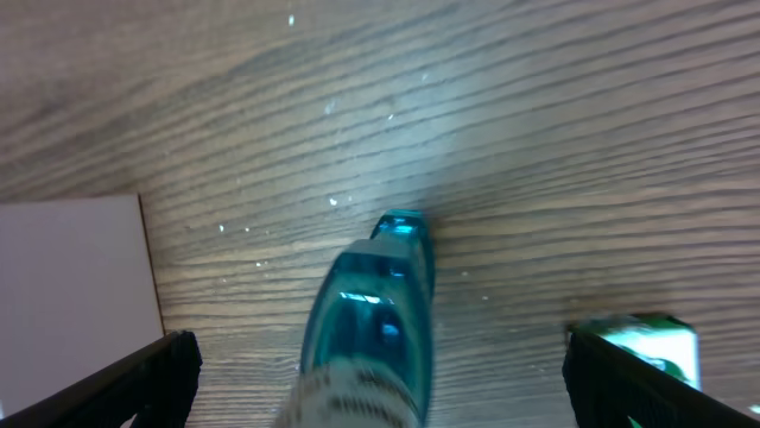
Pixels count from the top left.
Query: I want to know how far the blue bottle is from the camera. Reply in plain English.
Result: The camera is 10.6 cm from the blue bottle.
